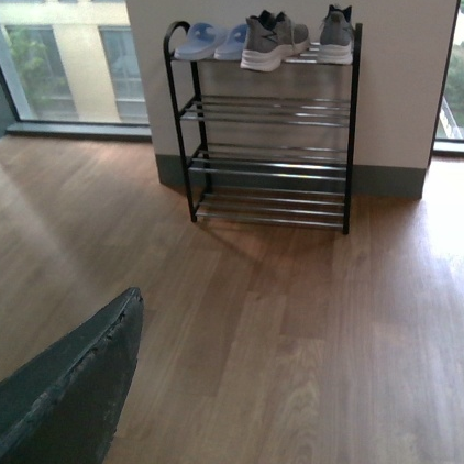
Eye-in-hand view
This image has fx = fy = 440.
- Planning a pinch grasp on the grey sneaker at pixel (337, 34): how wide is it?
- Roughly 83 millimetres
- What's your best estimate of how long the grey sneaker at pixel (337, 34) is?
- Roughly 133 millimetres
